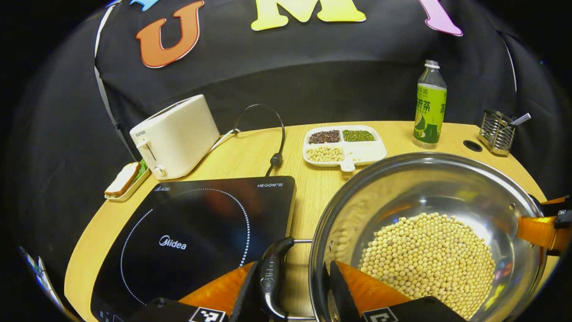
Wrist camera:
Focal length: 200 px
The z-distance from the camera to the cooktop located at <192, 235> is 17.6 centimetres.
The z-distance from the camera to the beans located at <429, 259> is 13.1 centimetres.
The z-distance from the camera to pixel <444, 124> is 38.4 centimetres.
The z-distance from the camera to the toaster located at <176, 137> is 35.0 centimetres.
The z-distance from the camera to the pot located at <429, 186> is 18.1 centimetres.
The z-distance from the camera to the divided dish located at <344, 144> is 34.3 centimetres.
